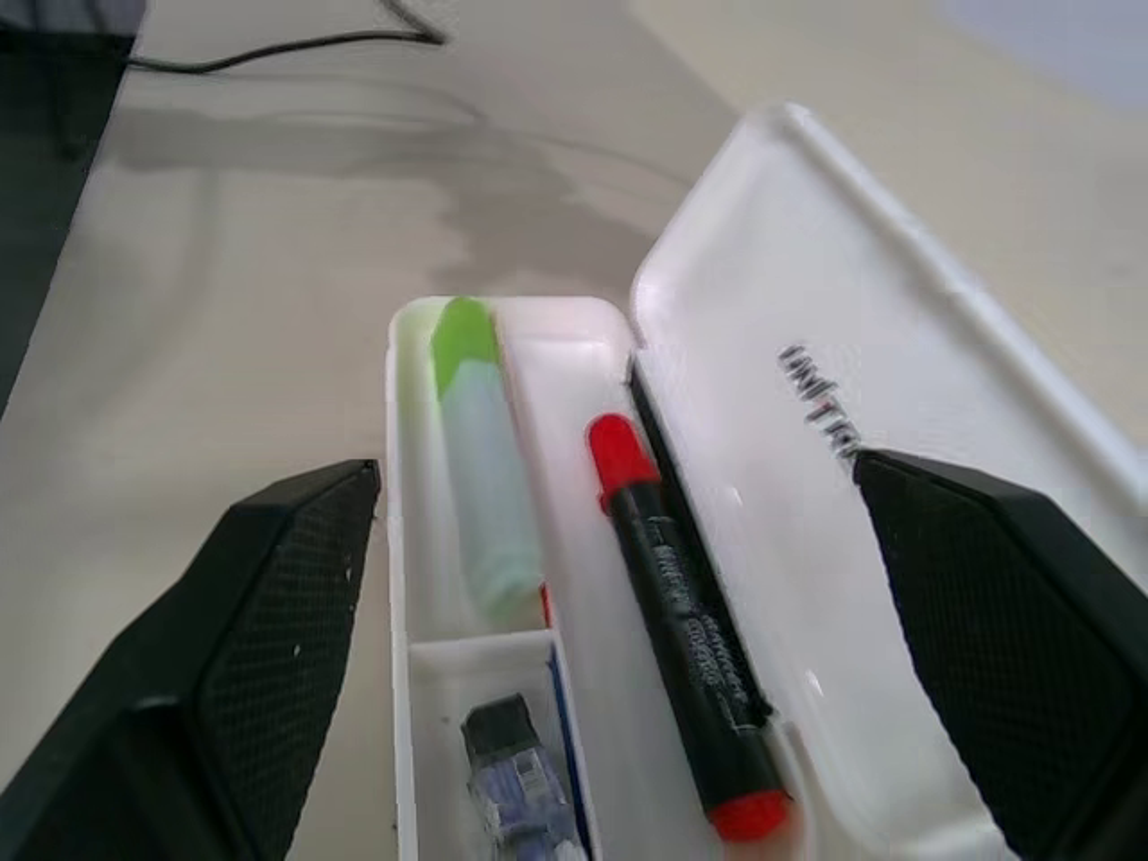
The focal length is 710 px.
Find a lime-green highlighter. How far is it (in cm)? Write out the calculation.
Position in the image: (499, 546)
Edge pixels: (449, 467), (520, 456)
Span in the image = sqrt((520 - 449)**2 + (467 - 456)**2) = 72 px
Actual span ~ 2.2 cm
Distance from the camera = focal length * actual span / span in the image = 710 * 2.2 / 72 = 21.7 cm
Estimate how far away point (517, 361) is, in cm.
27.3
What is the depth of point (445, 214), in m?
0.348
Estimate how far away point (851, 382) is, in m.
0.172
